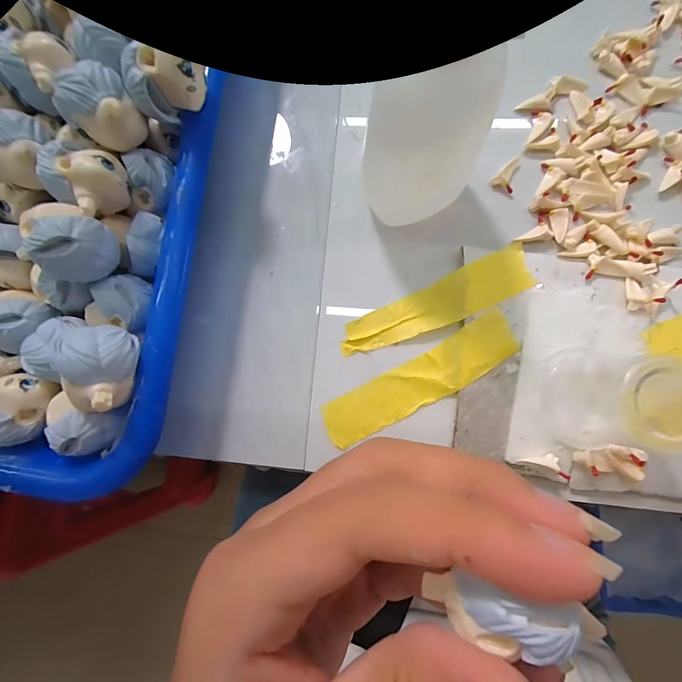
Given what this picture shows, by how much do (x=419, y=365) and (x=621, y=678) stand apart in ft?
1.015

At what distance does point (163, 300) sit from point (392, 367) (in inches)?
3.60

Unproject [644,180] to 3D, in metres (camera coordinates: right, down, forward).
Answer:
(0.132, -0.070, 0.137)

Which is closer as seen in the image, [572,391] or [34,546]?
[572,391]

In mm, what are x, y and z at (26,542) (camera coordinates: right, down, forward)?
(-413, 265, 414)

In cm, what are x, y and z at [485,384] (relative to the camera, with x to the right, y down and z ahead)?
(5.8, 1.7, 12.7)

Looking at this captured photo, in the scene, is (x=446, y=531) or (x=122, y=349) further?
(x=122, y=349)

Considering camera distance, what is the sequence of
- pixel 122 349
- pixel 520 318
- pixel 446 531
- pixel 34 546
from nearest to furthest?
pixel 446 531, pixel 122 349, pixel 520 318, pixel 34 546

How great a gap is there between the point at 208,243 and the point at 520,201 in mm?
136

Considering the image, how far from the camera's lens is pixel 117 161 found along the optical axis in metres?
0.112

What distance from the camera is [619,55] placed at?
14.2 cm

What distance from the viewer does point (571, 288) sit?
0.129 meters

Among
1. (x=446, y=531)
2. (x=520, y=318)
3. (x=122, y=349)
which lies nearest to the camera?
(x=446, y=531)

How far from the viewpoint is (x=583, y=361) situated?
4.83 inches

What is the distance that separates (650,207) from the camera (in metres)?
0.135

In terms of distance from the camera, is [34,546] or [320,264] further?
[34,546]

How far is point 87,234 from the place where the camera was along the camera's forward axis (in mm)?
100

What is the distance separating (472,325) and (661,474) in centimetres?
8.7

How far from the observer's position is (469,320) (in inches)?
5.06

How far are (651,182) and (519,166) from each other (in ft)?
0.182

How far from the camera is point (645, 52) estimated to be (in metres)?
0.138

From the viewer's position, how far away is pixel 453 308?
13.1cm

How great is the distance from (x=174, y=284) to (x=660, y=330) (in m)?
0.188
